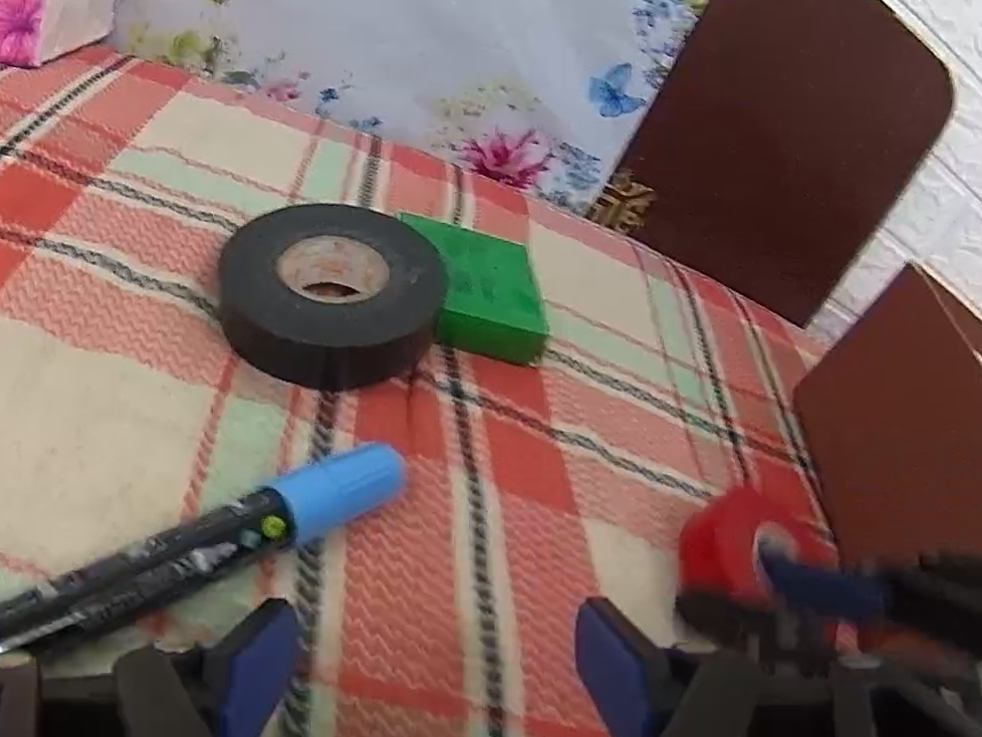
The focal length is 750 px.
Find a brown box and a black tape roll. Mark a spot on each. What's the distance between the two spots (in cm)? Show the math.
Brown box: pixel (925, 421), depth ~ 28.2 cm
Black tape roll: pixel (328, 294), depth ~ 23.4 cm
Offset in the image plane ~ 25.5 cm
Depth offset = 28.2 - 23.4 = 4.8 cm
Distance = sqrt(offset in the image plane**2 + depth offset**2) = sqrt(25.5**2 + 4.8**2) = 25.9 cm
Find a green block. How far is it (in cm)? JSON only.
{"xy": [495, 316], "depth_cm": 27.6}
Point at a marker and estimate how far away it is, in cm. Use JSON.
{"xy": [305, 502], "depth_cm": 17.7}
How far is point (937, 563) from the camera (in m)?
0.209
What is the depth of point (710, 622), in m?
0.219
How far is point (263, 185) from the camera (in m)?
0.301
